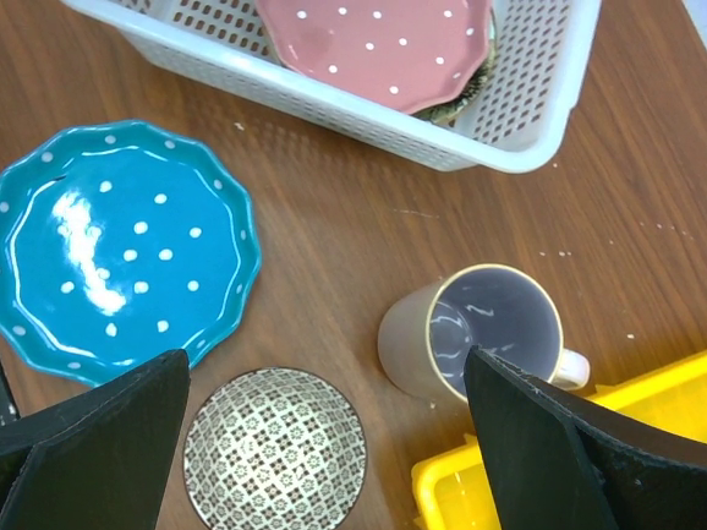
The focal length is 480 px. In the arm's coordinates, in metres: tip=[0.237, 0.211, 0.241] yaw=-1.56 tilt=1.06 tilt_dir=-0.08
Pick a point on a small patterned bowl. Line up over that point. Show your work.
Small patterned bowl: at (275, 447)
Spot straight below the gripper: (285, 374)
Error right in the image ≈ -0.004 m
Error up in the image ≈ -0.046 m
Image right, in the arm's axes = (cos(yaw), sin(yaw)) = (cos(-1.56), sin(-1.56)) = (0.011, -1.000)
Image up, in the arm's axes = (-sin(yaw), cos(yaw)) = (1.000, 0.011)
Move = error right × image right + error up × image up = -0.004 × (0.011, -1.000) + (-0.046) × (1.000, 0.011) = (-0.046, 0.003) m
New position = tip + move = (0.237, 0.211) + (-0.046, 0.003) = (0.191, 0.214) m
Length of the move = √((-0.046)² + 0.003²) = 0.046 m
Lined up already (within 0.02 m)? 0.046 ≥ 0.02, so no
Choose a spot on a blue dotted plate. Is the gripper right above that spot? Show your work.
Blue dotted plate: at (118, 251)
Spot straight below the gripper: (285, 374)
Error right in the image ≈ -0.123 m
Error up in the image ≈ 0.091 m
Image right, in the arm's axes = (cos(yaw), sin(yaw)) = (cos(-1.56), sin(-1.56)) = (0.011, -1.000)
Image up, in the arm's axes = (-sin(yaw), cos(yaw)) = (1.000, 0.011)
Move = error right × image right + error up × image up = -0.123 × (0.011, -1.000) + 0.091 × (1.000, 0.011) = (0.090, 0.124) m
New position = tip + move = (0.237, 0.211) + (0.090, 0.124) = (0.327, 0.335) m
Length of the move = √(0.090² + 0.124²) = 0.153 m
Lined up (within 0.02 m)? 0.153 ≥ 0.02, so no
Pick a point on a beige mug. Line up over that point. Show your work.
Beige mug: at (496, 309)
Spot straight below the gripper: (285, 374)
Error right in the image ≈ 0.144 m
Error up in the image ≈ 0.045 m
Image right, in the arm's axes = (cos(yaw), sin(yaw)) = (cos(-1.56), sin(-1.56)) = (0.011, -1.000)
Image up, in the arm's axes = (-sin(yaw), cos(yaw)) = (1.000, 0.011)
Move = error right × image right + error up × image up = 0.144 × (0.011, -1.000) + 0.045 × (1.000, 0.011) = (0.047, -0.144) m
New position = tip + move = (0.237, 0.211) + (0.047, -0.144) = (0.284, 0.067) m
Length of the move = √(0.047² + (-0.144)²) = 0.151 m
Lined up already (within 0.02 m)? 0.151 ≥ 0.02, so no
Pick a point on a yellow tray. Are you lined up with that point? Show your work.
Yellow tray: at (675, 406)
Spot straight below the gripper: (285, 374)
Error right in the image ≈ 0.347 m
Error up in the image ≈ -0.026 m
Image right, in the arm's axes = (cos(yaw), sin(yaw)) = (cos(-1.56), sin(-1.56)) = (0.011, -1.000)
Image up, in the arm's axes = (-sin(yaw), cos(yaw)) = (1.000, 0.011)
Move = error right × image right + error up × image up = 0.347 × (0.011, -1.000) + (-0.026) × (1.000, 0.011) = (-0.022, -0.347) m
New position = tip + move = (0.237, 0.211) + (-0.022, -0.347) = (0.215, -0.136) m
Length of the move = √((-0.022)² + (-0.347)²) = 0.348 m
Lined up (within 0.02 m)? 0.348 ≥ 0.02, so no
